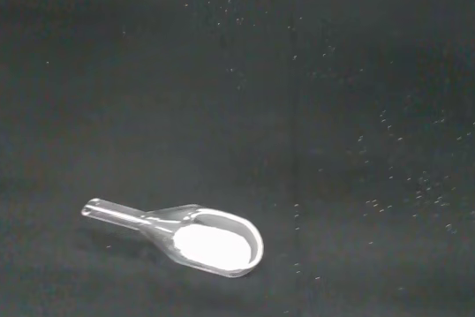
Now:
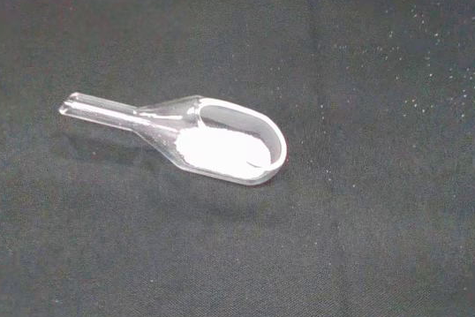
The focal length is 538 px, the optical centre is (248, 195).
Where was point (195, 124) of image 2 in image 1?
[190, 225]
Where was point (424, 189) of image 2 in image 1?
[376, 281]
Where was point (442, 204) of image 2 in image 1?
[391, 295]
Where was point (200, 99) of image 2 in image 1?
[195, 208]
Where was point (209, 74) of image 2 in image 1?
[205, 176]
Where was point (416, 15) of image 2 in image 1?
[384, 120]
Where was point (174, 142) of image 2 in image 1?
[172, 239]
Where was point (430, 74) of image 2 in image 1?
[391, 176]
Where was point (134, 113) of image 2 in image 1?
[142, 217]
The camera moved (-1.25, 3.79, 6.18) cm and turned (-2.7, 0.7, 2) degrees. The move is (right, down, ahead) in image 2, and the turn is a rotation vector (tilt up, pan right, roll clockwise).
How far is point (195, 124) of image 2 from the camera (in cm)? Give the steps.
Same point in image 1: (190, 225)
Lens distortion: small
Corrected for the turn = (190, 225) rotated by (2.7, -0.7, -2) degrees = (184, 202)
Shift in y = 202 - 124 = 78 px
Pixels from centre = 202 - 195 = 7 px
Depth = (focal length * move down - pixels from centre * move ahead) / shift = (538 * 3.79 - 7 * 6.18) / 78 = (2039.02 - 43.26) / 78 = 1995.76 / 78 = 25.6 cm
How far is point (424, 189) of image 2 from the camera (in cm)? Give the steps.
Same point in image 1: (376, 281)
Lens distortion: small
Corrected for the turn = (376, 281) rotated by (2.7, -0.7, -2) degrees = (371, 251)
Shift in y = 251 - 189 = 62 px
Pixels from centre = 251 - 195 = 56 px
Depth = (focal length * move down - pixels from centre * move ahead) / shift = (538 * 3.79 - 56 * 6.18) / 62 = (2039.02 - 346.08) / 62 = 1692.94 / 62 = 27.3 cm
